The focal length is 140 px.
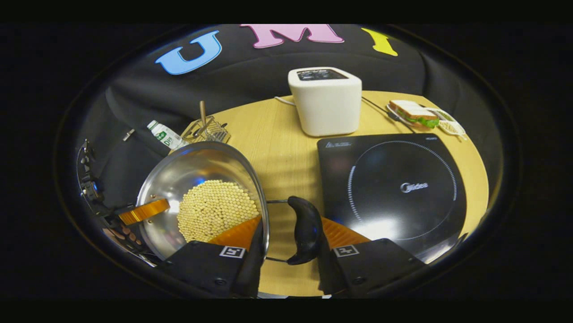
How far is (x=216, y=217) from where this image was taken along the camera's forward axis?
176 mm

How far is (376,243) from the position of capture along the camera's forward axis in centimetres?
6.2

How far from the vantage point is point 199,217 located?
0.179 metres

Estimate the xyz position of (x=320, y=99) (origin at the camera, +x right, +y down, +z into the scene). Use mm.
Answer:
(57, -139, 190)

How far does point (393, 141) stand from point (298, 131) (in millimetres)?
221

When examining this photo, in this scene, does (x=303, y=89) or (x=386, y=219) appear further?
(x=303, y=89)

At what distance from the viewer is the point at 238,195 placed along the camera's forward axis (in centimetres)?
19.1

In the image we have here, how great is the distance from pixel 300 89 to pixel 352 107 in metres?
0.102

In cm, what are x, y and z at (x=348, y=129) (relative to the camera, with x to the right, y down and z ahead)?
(13.2, -10.2, 25.3)

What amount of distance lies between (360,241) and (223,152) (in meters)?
0.188

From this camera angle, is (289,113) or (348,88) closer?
(348,88)

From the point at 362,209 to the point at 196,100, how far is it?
909mm

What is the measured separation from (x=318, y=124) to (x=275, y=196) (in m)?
0.179

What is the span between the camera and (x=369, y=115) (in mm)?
282

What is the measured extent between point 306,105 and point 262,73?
459 mm

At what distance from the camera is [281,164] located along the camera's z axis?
0.278 meters

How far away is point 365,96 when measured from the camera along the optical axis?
0.339m

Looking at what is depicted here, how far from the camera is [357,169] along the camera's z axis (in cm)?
17.5

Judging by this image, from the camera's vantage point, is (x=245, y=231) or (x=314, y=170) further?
(x=314, y=170)

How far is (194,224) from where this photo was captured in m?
0.171

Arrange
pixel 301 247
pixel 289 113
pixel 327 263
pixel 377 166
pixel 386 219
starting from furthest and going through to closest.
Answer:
1. pixel 289 113
2. pixel 377 166
3. pixel 386 219
4. pixel 301 247
5. pixel 327 263

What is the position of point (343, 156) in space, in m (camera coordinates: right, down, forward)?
(0.085, -0.027, 0.192)

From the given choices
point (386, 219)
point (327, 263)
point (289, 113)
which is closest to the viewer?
point (327, 263)
